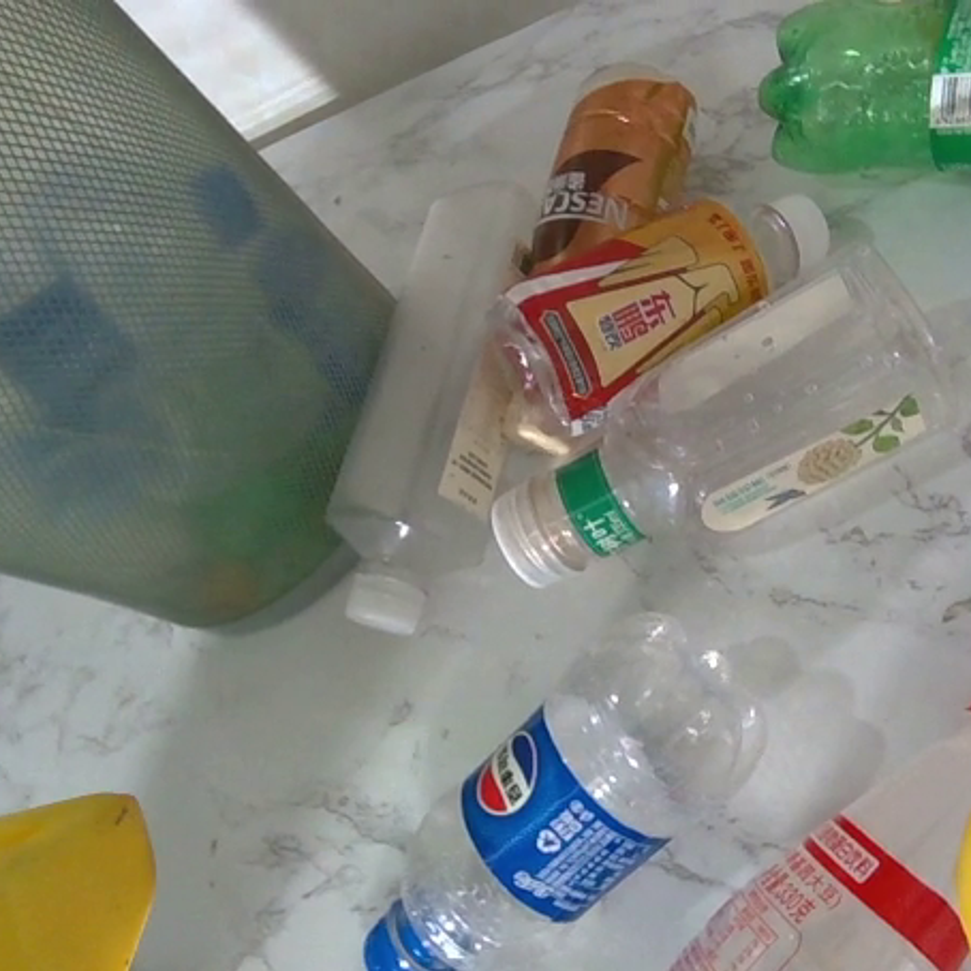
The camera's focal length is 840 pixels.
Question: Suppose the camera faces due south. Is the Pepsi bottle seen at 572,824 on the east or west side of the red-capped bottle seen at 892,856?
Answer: east

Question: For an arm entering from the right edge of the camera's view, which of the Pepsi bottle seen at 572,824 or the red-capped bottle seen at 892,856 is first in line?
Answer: the red-capped bottle

